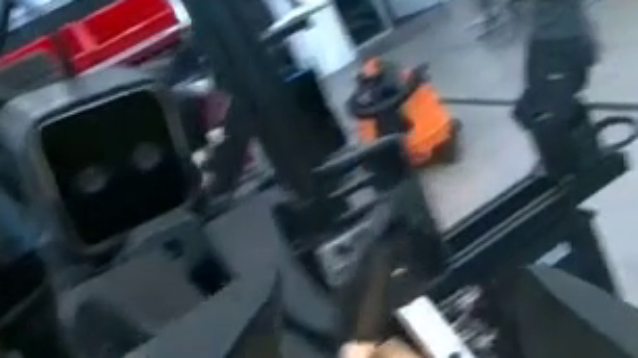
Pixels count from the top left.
Question: Which sits further from the lens, the point at [88, 132] or the point at [564, 198]?
Answer: the point at [564, 198]

Question: Which sits further from the lens, the point at [474, 21] or the point at [156, 265]?
Answer: the point at [474, 21]

Question: Which sits further from the lens, the point at [495, 69] or the point at [618, 252]?
Answer: the point at [495, 69]

Question: I need the actual distance from the point at [289, 123] to the point at [88, 132], not the on-screen one. I need it in cm.
Answer: 30.9 centimeters

Question: How far is the point at [289, 123] from where the picture was taken? I need it in cm.
Answer: 51.2 centimeters

Question: Work out how far the point at [618, 252] is from the point at [495, 69]. I need it in cm.
Answer: 247.5 centimeters

Question: Distance, the point at [474, 21] to the point at [564, 198]? I need it in cm.
Answer: 466.6 centimeters

